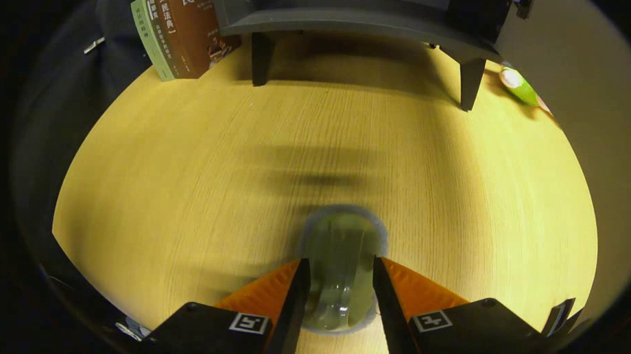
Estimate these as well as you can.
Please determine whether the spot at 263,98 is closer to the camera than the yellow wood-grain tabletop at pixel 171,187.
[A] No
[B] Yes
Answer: [A] No
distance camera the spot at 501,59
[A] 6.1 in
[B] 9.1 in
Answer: [A] 6.1 in
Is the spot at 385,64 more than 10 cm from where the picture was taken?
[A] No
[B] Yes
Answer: [B] Yes
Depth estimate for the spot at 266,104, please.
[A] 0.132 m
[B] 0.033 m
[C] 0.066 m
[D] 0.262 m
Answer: [D] 0.262 m
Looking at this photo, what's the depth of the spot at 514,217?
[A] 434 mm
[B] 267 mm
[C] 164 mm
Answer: [C] 164 mm
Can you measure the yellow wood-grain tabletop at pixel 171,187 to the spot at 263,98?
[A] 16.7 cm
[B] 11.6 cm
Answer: [A] 16.7 cm
